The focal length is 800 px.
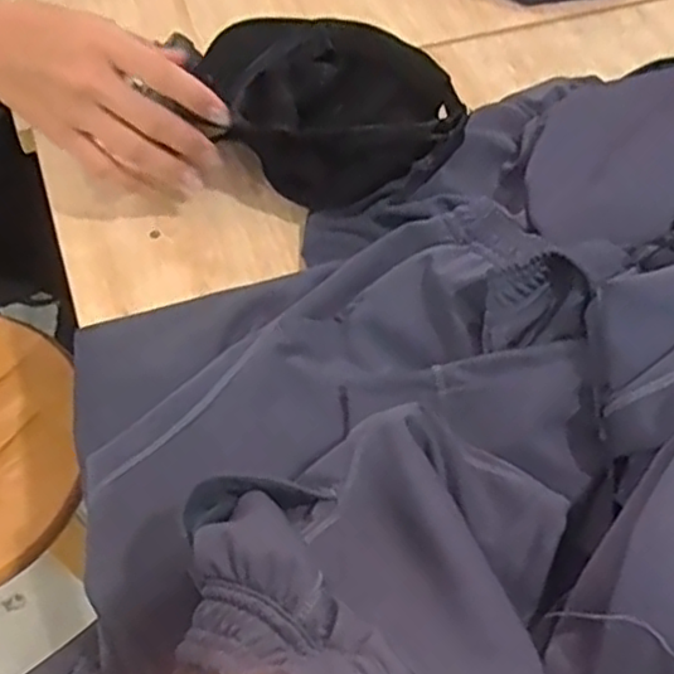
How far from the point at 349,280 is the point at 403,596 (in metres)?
0.25

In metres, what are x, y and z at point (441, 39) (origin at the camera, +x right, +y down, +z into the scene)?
(0.098, -0.280, 0.765)

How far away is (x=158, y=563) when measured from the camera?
0.46 metres

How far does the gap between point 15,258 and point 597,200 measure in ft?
2.99

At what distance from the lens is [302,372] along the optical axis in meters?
0.54

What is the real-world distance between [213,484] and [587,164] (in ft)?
1.13

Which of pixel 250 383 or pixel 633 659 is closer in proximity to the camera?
pixel 633 659

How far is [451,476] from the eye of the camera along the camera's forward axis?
44.1 centimetres

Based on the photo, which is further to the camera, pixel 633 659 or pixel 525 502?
pixel 525 502

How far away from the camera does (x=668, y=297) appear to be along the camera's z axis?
44.5 centimetres

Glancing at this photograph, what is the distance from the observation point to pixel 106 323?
22.46 inches

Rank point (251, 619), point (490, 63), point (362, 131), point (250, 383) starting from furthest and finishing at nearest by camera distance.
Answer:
point (490, 63)
point (362, 131)
point (250, 383)
point (251, 619)

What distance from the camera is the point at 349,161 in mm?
604

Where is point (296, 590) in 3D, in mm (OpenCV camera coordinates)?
(-17, 104, 329)

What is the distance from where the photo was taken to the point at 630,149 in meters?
0.56

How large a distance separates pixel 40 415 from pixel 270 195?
28.8 cm

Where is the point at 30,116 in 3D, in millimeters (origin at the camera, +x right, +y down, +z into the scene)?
(-219, -157, 570)

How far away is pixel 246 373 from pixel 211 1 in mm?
434

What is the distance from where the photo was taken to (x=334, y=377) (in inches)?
21.47

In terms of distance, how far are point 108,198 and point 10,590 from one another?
80.8 centimetres

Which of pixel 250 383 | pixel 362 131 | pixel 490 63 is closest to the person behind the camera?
pixel 250 383

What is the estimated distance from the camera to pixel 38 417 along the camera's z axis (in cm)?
70.8
